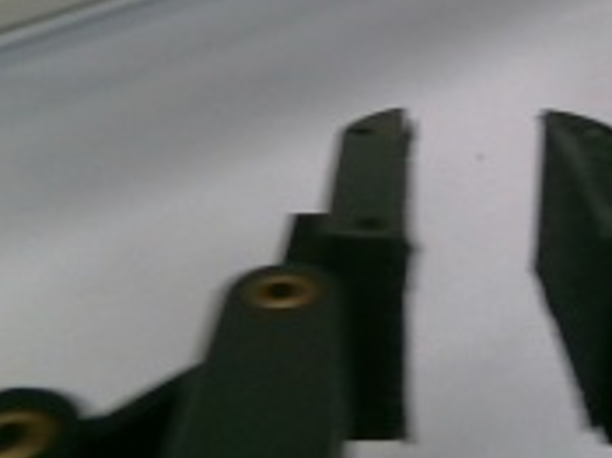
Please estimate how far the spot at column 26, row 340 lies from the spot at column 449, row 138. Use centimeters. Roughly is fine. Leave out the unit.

10

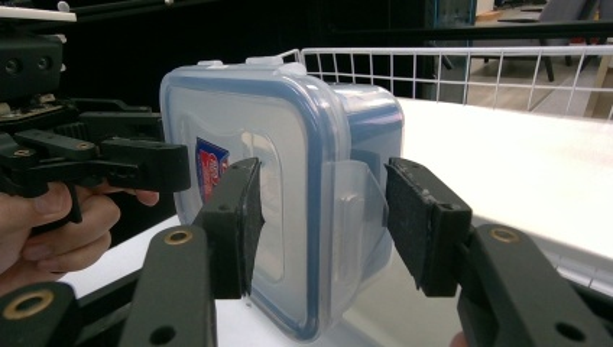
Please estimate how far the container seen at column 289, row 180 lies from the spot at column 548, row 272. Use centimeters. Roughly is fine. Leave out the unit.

7

